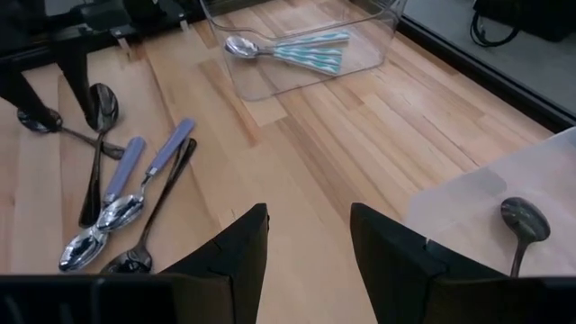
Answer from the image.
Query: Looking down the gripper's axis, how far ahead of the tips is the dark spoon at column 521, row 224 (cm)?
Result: 12.8 cm
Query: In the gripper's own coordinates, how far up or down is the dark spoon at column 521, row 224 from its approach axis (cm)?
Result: down 8.7 cm
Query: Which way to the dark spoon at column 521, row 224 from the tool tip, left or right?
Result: right
